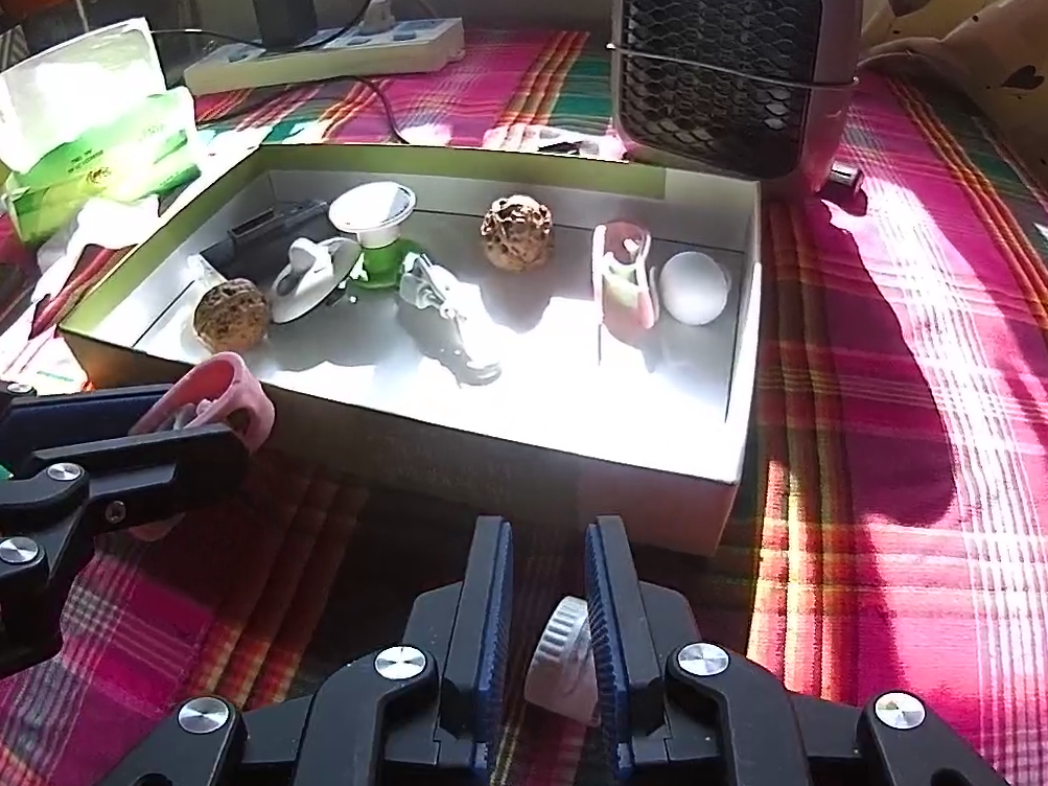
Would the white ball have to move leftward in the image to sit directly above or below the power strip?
Yes
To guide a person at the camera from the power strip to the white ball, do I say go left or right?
Right
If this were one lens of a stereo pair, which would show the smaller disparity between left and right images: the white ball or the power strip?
The power strip
